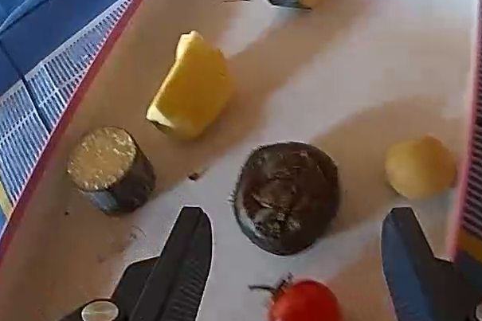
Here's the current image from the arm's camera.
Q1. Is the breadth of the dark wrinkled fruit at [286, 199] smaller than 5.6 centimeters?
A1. yes

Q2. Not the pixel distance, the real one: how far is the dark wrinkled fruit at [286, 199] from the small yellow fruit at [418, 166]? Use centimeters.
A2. approximately 5 centimeters

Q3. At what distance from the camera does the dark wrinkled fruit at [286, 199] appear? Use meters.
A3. approximately 0.18 meters

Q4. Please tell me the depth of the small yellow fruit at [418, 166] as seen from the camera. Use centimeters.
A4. approximately 18 centimeters

